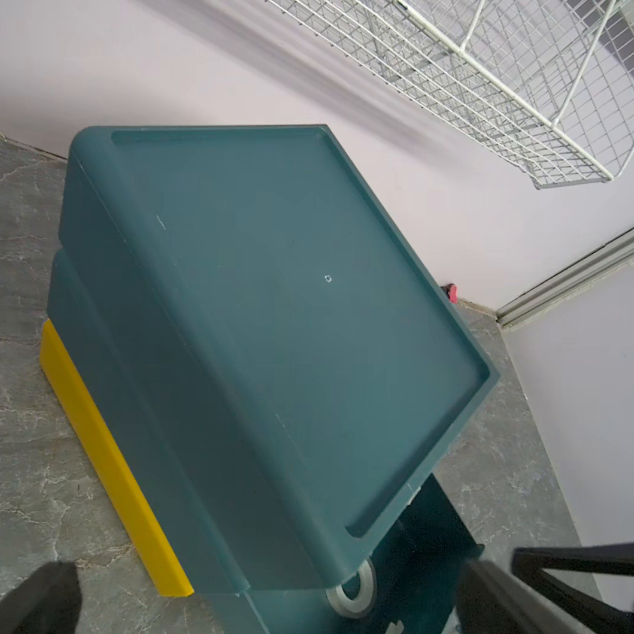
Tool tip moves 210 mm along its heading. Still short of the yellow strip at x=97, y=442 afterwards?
Nope.

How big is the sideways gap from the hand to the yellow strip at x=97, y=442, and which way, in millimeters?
115 mm left.

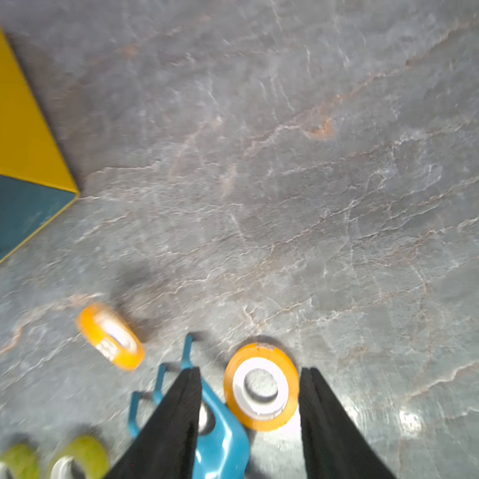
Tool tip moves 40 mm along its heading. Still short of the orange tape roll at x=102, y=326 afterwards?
Yep.

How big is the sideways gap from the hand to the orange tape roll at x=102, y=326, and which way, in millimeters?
102 mm left.

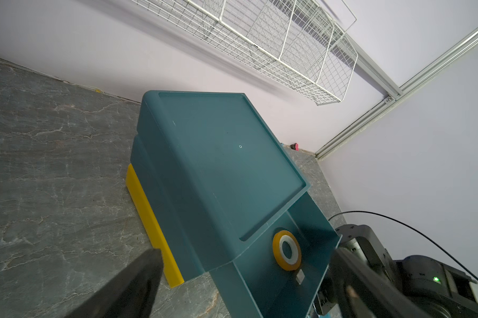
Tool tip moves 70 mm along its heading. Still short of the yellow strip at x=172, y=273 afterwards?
Yep.

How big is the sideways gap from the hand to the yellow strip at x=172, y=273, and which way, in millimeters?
111 mm left.

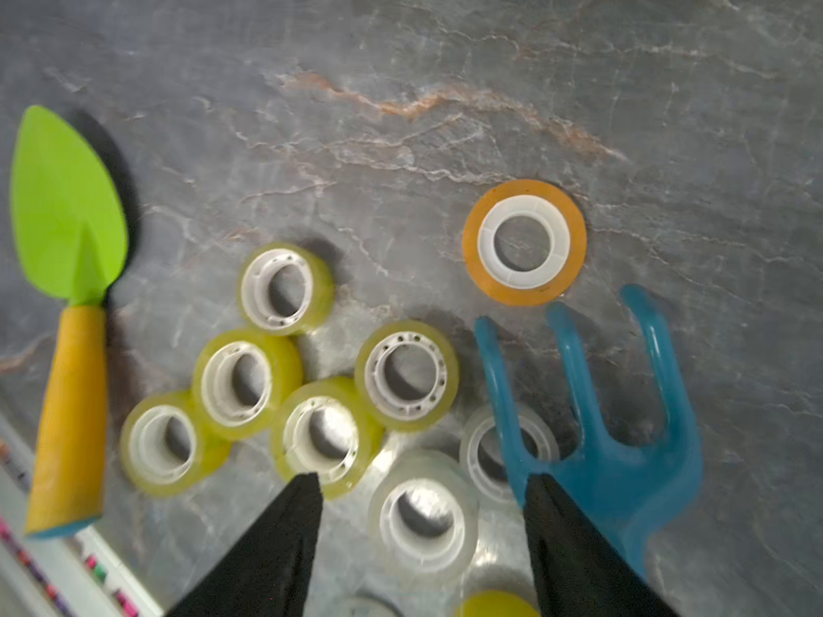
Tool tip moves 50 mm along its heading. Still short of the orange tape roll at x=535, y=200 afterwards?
Yep.

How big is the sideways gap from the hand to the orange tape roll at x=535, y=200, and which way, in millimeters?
51 mm right.

